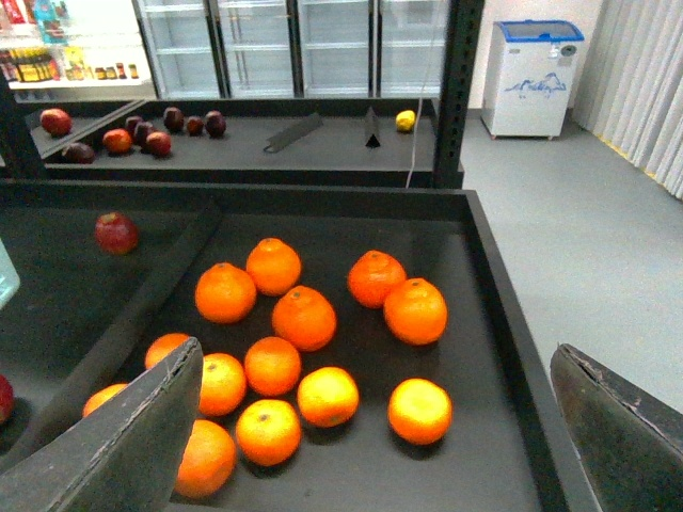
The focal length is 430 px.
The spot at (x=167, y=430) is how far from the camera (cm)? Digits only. 8.2
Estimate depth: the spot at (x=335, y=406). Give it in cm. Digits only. 50.6
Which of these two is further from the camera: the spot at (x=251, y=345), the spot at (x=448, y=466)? spot at (x=251, y=345)
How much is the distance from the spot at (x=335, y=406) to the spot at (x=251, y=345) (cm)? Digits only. 20.5
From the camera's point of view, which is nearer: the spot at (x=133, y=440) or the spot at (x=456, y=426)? spot at (x=133, y=440)
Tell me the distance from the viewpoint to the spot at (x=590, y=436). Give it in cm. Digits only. 8.6
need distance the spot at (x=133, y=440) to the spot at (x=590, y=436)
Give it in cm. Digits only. 8.7
